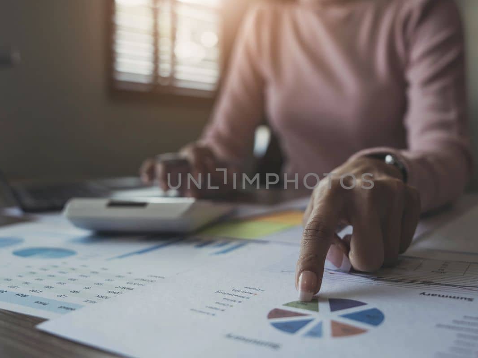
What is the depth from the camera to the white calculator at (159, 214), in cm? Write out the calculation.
Edges: (63, 212), (230, 212)
Physical size parallel to the image plane ≈ 18.5 cm
Size in the image = 230 − 63 = 167 px
Focal length ≈ 470 px
Distance from the camera = focal length × physical size / size in the image = 470 × 18.5 / 167 = 52.1 cm
